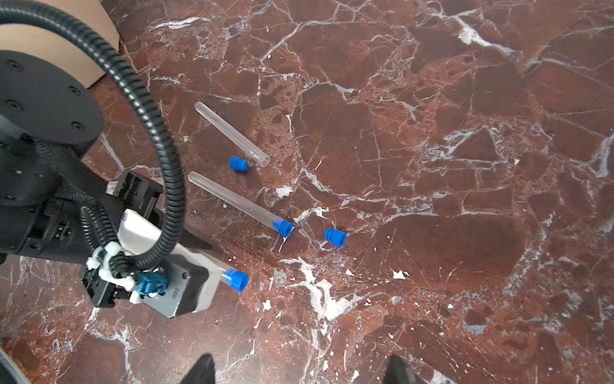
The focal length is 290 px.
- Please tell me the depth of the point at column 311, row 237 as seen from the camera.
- 13.2in.
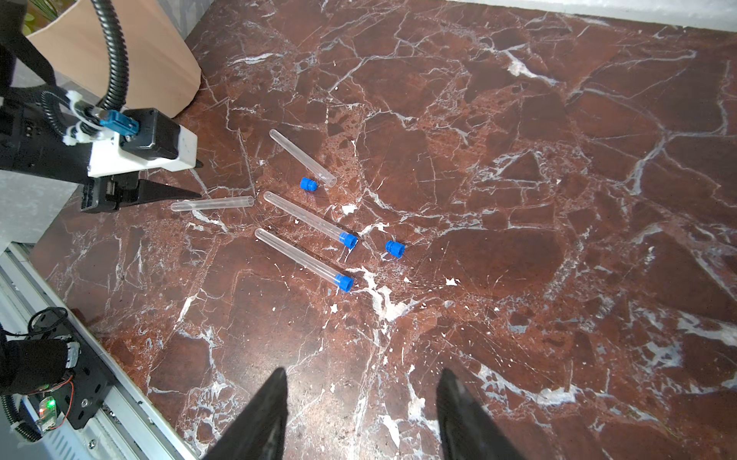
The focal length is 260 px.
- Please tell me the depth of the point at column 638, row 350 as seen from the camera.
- 9.5in.
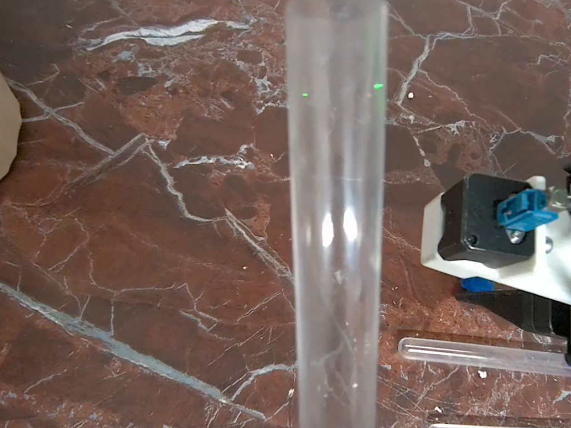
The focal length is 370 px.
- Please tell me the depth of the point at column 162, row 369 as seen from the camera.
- 9.4in.
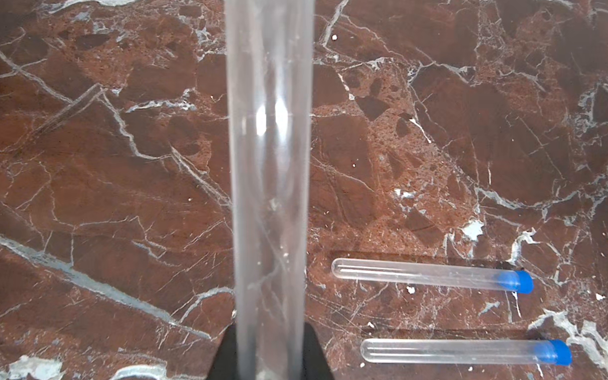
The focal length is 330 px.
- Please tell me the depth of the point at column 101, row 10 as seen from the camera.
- 10.5in.
